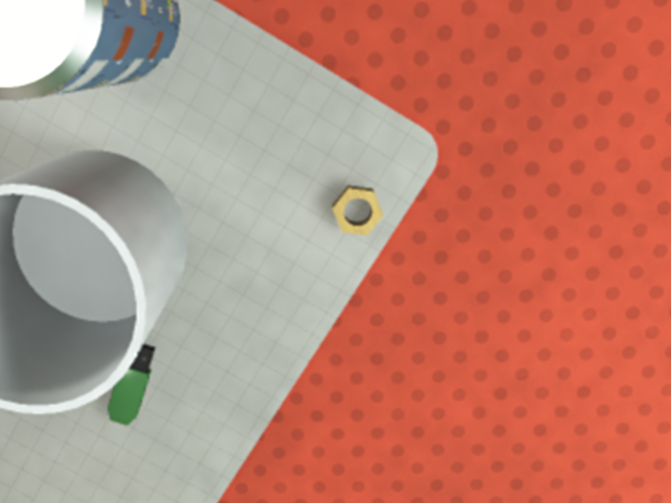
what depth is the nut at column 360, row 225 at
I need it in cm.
34.2 cm
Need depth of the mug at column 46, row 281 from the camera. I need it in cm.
34.8 cm
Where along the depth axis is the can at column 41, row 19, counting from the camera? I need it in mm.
197 mm
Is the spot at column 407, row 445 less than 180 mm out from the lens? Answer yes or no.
No
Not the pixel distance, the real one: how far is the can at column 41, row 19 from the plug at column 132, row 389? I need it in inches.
8.0 in
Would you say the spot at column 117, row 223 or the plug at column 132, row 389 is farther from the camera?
The plug at column 132, row 389
